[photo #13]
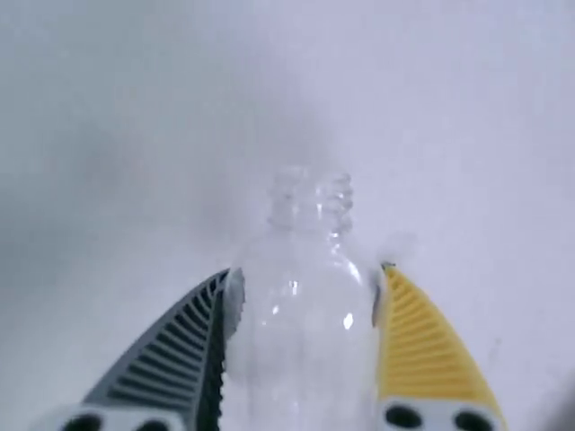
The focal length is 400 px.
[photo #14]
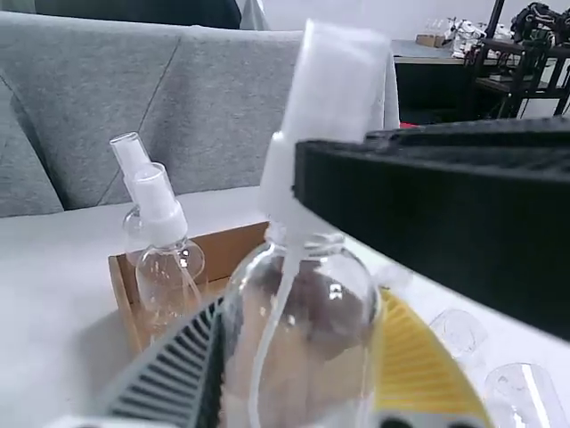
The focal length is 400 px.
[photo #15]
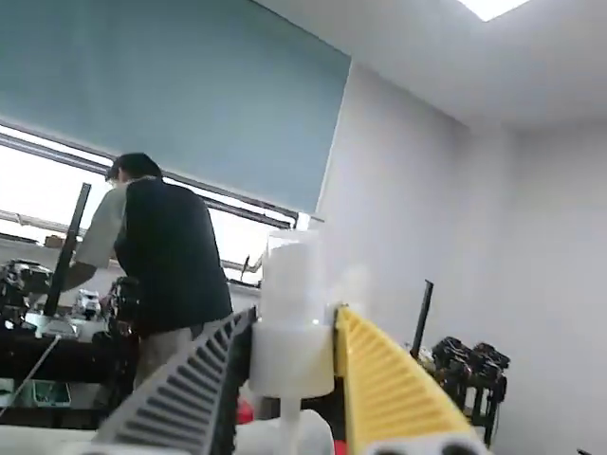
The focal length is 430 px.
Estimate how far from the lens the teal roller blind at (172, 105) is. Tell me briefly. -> Roughly 2.428 m from the viewpoint.
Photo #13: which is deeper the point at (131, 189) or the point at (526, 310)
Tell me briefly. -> Looks like the point at (526, 310).
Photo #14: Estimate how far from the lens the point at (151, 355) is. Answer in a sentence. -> I'd say 0.088 m.
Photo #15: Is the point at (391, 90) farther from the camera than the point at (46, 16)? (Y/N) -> Y
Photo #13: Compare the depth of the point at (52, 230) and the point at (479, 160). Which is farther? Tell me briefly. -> the point at (479, 160)
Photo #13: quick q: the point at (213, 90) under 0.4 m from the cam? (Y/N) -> Y
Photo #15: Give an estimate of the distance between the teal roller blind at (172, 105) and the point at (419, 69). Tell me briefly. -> Somewhere around 1.626 m.
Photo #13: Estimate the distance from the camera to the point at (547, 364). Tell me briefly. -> Roughly 0.202 m.
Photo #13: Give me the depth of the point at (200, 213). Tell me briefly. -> 0.172 m from the camera.
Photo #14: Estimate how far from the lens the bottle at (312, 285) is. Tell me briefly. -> About 0.096 m.
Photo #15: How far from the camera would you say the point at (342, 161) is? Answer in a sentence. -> It's 2.994 m away.
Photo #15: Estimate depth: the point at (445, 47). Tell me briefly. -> Maybe 2.589 m.
